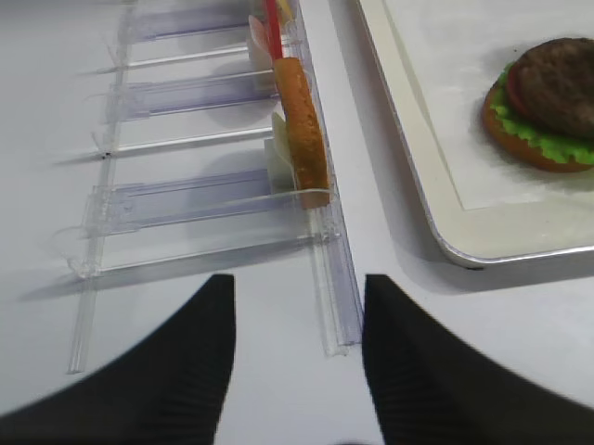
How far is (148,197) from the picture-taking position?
382 mm

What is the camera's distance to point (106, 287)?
336mm

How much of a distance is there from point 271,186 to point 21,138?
25.0 centimetres

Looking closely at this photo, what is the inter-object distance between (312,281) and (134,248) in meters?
0.141

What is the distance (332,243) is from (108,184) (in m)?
0.201

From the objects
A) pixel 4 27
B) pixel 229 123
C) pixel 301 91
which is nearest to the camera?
pixel 301 91

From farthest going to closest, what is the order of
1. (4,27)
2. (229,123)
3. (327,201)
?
(4,27), (229,123), (327,201)

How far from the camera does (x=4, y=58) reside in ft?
1.609

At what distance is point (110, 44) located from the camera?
492mm

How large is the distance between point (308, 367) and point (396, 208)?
139 mm

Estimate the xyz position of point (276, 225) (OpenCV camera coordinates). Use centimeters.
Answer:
(-1.7, 1.9, 35.7)

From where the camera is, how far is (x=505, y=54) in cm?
44.3

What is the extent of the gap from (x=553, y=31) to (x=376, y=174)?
0.251 m

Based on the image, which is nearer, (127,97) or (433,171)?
(433,171)

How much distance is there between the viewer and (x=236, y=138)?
411mm

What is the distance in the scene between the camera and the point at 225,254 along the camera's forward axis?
1.138ft

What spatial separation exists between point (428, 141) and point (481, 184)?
0.054m

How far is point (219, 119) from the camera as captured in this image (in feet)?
1.398

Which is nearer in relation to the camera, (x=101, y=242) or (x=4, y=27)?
(x=101, y=242)

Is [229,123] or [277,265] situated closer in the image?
[277,265]

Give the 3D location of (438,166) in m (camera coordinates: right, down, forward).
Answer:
(0.111, -0.028, 0.361)

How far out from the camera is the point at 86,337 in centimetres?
31.9

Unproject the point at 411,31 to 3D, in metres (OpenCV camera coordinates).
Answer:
(0.115, -0.172, 0.464)
